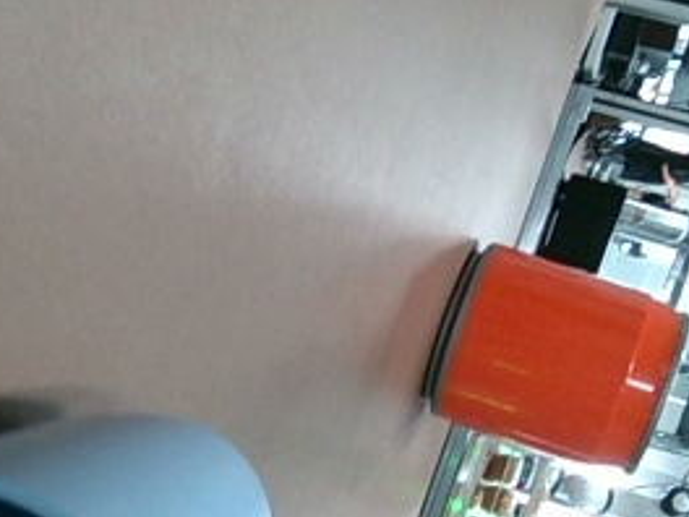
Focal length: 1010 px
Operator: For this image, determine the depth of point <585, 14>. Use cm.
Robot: 135.3 centimetres
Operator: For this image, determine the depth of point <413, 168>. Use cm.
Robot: 58.8 centimetres
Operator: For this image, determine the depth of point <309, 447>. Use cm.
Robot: 55.0 centimetres
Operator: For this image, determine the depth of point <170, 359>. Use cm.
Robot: 30.7 centimetres
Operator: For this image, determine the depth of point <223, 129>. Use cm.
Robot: 29.2 centimetres
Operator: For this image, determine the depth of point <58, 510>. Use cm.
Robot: 14.5 centimetres
